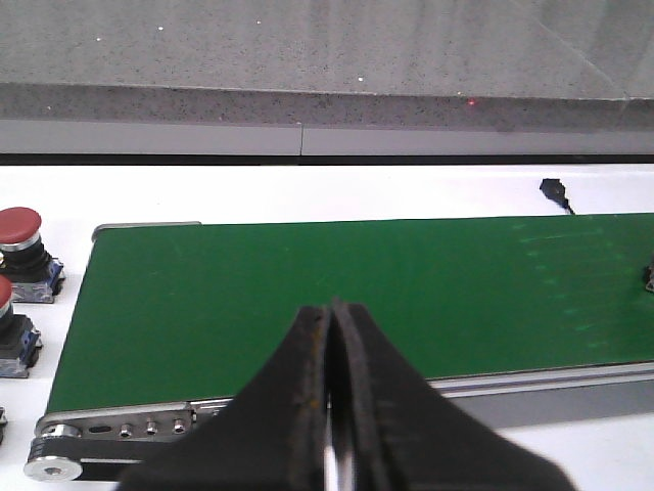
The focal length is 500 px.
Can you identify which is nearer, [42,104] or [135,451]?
[135,451]

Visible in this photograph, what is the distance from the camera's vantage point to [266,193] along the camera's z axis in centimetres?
54.1

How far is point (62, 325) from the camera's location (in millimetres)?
395

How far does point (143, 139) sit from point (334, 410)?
50.3 cm

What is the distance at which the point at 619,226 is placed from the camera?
17.14 inches

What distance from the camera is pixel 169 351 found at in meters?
0.308

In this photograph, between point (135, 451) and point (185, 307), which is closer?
point (135, 451)

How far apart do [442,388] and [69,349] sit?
0.228 metres

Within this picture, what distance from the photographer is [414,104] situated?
21.47 inches

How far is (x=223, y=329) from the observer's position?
323 mm

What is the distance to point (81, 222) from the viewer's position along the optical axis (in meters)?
0.483

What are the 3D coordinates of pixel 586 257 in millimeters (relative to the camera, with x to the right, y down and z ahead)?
(206, 28, 404)

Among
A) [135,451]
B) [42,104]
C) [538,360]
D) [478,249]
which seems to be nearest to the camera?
[135,451]

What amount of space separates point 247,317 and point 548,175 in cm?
44.4

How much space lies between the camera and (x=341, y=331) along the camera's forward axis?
0.099 metres

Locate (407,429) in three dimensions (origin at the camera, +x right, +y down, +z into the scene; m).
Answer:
(0.010, 0.026, 0.065)

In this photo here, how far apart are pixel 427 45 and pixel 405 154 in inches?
6.07

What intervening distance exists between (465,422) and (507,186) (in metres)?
0.562

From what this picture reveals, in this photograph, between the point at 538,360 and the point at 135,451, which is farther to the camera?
the point at 538,360

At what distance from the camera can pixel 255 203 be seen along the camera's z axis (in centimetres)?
52.7

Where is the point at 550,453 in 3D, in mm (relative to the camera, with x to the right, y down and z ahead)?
(153, 159, 347)

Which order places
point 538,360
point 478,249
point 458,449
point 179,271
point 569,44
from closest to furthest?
point 458,449
point 538,360
point 179,271
point 478,249
point 569,44

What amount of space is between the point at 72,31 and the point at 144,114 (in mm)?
163
